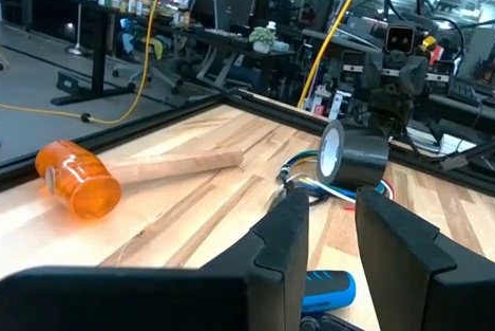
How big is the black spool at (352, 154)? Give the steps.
Real size ~ 9.3 cm
Endpoints: (346, 188), (358, 127)
Size in the image = sqrt((358 - 346)**2 + (188 - 127)**2) = 62 px
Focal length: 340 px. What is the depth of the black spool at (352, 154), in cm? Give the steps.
Distance = focal length * real size / size in the image = 340 * 9.3 / 62 = 51.0 cm
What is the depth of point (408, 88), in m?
0.53
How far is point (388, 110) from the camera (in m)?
0.72
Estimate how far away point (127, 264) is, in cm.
29.6
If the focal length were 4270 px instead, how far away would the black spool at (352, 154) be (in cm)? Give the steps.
Distance = focal length * real size / size in the image = 4270 * 9.3 / 62 = 640.5 cm
